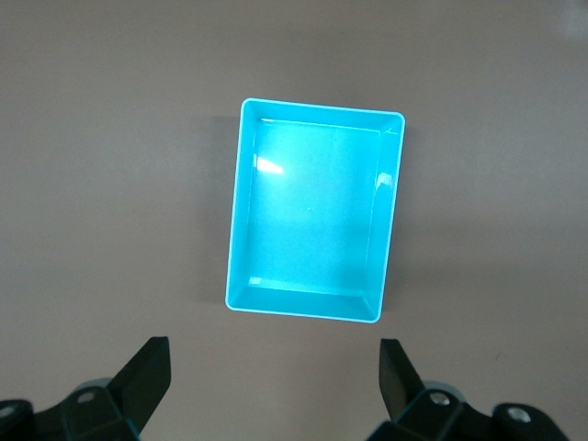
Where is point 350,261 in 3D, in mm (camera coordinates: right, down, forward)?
(97, 67, 646)

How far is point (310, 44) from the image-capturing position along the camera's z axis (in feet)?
1.989

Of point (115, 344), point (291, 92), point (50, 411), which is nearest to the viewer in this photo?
point (50, 411)

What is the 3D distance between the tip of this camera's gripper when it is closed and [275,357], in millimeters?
534

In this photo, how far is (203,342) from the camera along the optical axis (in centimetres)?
66.0

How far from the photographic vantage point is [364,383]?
670mm

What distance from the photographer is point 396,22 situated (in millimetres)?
603

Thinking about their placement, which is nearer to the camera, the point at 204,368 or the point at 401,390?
the point at 401,390

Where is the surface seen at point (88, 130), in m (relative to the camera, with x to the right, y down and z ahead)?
(-0.365, -0.164, 0.619)

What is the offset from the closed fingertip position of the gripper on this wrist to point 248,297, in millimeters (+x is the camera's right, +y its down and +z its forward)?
(-71, 60, 437)

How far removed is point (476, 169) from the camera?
63.0cm

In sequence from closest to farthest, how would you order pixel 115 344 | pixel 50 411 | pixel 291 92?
pixel 50 411 < pixel 291 92 < pixel 115 344

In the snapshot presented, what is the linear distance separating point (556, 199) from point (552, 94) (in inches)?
7.31

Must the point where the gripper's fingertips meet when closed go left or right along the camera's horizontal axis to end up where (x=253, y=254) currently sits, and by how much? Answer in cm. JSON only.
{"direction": "left", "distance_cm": 6.9}

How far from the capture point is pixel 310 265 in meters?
0.647

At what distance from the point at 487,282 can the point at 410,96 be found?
1.196ft

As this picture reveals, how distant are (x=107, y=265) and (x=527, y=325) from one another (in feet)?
2.580

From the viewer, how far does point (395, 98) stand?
61.6 cm

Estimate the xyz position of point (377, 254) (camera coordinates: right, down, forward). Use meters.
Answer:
(0.133, 0.049, 0.591)

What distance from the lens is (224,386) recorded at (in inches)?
26.34

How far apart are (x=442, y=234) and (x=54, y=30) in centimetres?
76.1

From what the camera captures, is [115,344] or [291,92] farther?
[115,344]

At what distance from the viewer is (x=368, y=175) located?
0.630 metres

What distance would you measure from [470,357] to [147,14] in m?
0.845

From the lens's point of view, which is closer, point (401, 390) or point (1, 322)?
point (401, 390)

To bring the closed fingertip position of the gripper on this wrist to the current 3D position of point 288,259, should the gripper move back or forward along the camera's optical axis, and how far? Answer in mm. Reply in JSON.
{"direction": "forward", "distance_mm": 481}

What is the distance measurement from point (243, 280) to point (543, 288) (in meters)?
0.552
